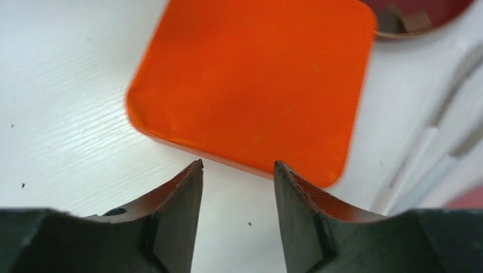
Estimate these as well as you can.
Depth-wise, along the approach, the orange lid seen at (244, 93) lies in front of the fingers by 7.0cm.
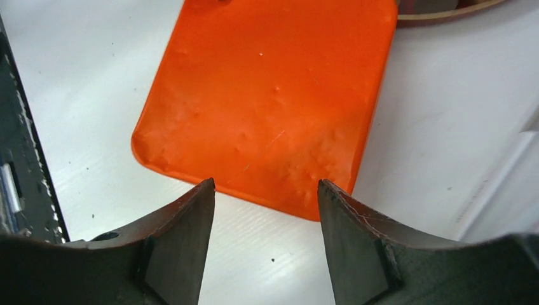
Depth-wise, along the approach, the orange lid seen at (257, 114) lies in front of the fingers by 7.5cm.
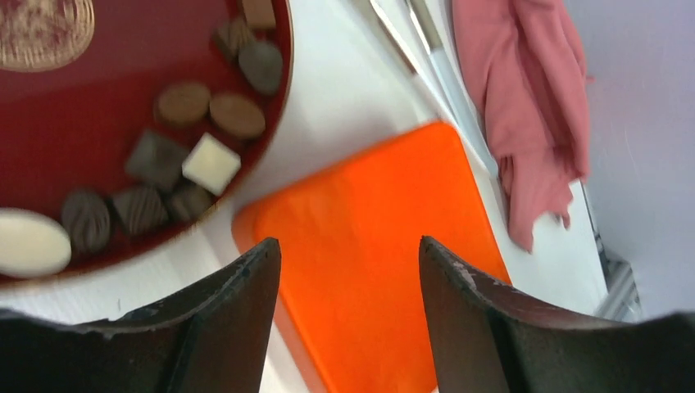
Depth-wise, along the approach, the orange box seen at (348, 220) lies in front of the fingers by 5.3cm.
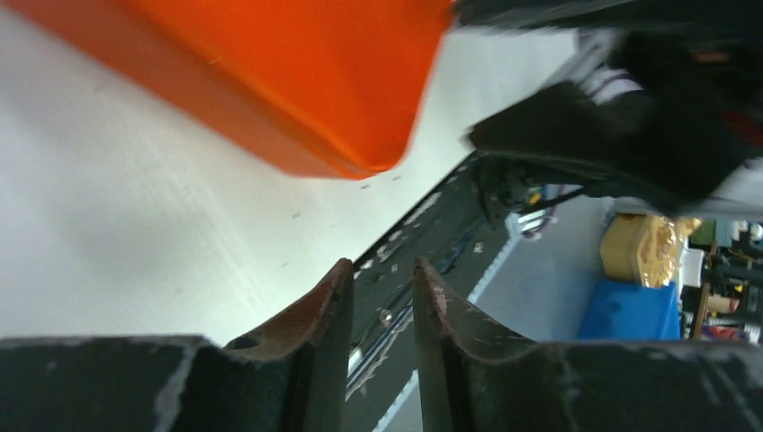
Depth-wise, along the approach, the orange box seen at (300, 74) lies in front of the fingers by 5.8cm.
